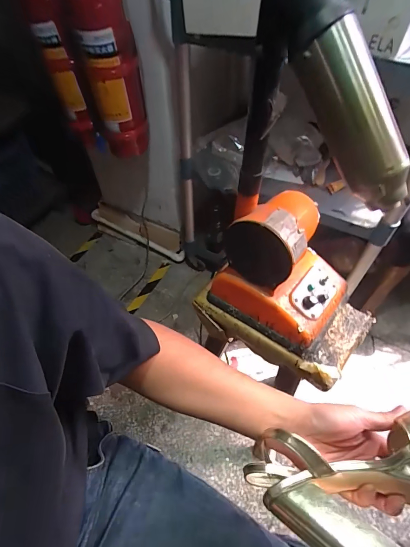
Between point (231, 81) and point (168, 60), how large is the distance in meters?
0.282

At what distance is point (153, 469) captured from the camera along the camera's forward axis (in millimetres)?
429

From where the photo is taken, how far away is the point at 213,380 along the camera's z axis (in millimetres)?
382

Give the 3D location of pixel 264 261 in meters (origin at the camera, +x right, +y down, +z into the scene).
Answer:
(0.212, -0.032, 1.210)

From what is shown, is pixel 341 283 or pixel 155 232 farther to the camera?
pixel 155 232

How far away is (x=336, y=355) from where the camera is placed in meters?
0.614

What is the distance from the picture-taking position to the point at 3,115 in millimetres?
1350

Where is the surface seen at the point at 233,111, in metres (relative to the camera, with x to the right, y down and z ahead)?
(0.111, -0.658, 1.442)

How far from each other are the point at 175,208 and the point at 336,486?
1.112 meters

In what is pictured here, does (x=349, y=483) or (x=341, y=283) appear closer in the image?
(x=349, y=483)

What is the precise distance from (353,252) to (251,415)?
3.170ft

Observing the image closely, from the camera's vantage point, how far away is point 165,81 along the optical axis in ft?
3.894

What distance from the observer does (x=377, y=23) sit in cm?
63.7

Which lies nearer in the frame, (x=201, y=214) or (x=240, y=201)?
(x=240, y=201)

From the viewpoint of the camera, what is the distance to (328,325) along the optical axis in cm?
65.1

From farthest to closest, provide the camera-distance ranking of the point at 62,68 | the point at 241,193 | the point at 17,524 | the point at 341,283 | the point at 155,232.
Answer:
the point at 155,232, the point at 62,68, the point at 341,283, the point at 241,193, the point at 17,524

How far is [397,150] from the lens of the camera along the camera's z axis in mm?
348

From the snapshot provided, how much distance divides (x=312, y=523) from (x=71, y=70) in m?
1.087

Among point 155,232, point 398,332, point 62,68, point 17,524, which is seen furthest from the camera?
point 155,232

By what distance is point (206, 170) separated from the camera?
1026 mm

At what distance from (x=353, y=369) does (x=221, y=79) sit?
3.723ft

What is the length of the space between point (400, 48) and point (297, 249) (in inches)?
16.96

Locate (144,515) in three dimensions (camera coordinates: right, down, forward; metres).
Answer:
(-0.080, 0.319, 0.381)
